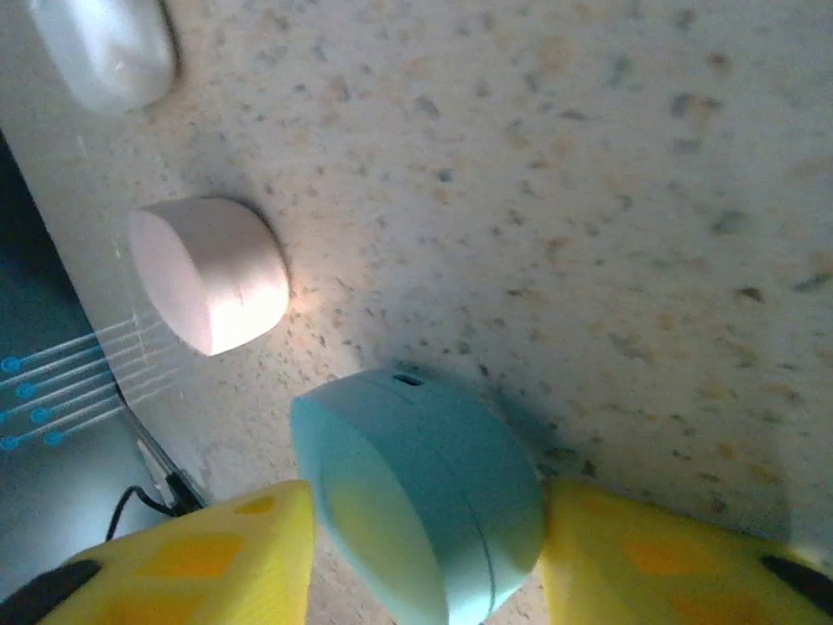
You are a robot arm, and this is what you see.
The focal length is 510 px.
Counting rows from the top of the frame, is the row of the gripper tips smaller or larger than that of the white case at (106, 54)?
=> larger
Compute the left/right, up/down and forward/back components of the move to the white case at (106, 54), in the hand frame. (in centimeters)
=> left 7.9 centimeters / up 7.6 centimeters / forward 7.3 centimeters
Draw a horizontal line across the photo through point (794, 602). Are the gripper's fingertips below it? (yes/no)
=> no
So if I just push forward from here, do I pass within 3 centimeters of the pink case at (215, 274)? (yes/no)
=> no
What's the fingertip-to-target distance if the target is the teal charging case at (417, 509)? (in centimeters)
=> around 2.0 centimeters
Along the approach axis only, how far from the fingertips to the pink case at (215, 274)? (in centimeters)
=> around 4.6 centimeters
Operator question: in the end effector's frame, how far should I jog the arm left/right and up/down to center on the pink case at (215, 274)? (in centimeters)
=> left 5.0 centimeters / up 2.8 centimeters
